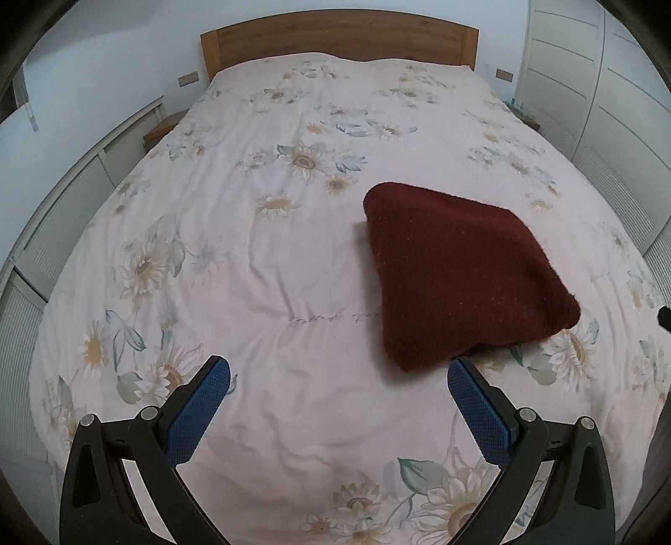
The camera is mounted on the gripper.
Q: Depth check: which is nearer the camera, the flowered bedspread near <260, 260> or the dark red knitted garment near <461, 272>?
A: The dark red knitted garment is in front.
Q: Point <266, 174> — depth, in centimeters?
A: Point <266, 174> sits about 46.5 centimeters away.
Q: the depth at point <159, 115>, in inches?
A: Estimated at 50.0 inches.
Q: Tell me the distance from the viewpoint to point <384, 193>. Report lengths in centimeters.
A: Maybe 28.9 centimeters.
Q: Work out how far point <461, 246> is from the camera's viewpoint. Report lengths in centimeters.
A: About 24.5 centimeters.
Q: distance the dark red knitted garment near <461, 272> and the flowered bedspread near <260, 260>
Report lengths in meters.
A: 0.247 meters
